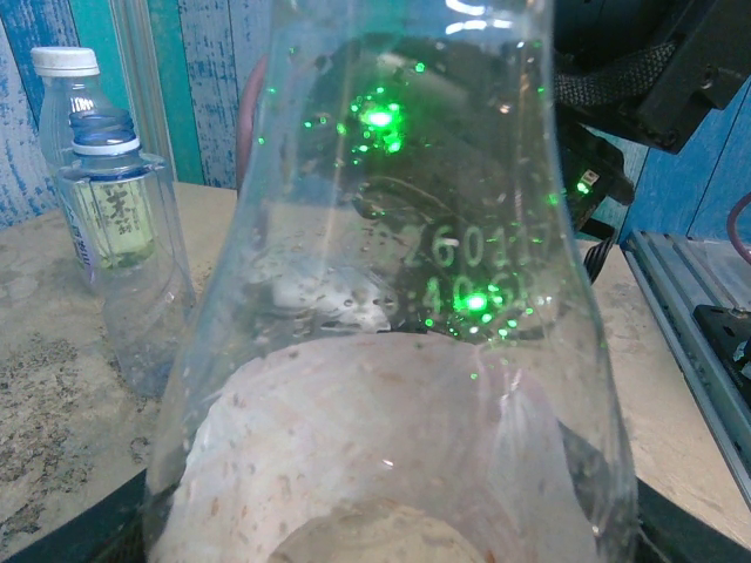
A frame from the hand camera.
Can you estimate how wide the plain white cap @ (53, 61) actually is? I need it in centimetres.

2

Taking depth into account, what's the distance between the plain white cap @ (53, 61) and the bottle @ (115, 187)? I need it in centimetres.

17

Which one is more distant from the lens: the bottle @ (115, 187) or the plain white cap @ (53, 61)?

plain white cap

The bottle @ (115, 187) — how long is it? I need it in centimetres.

16

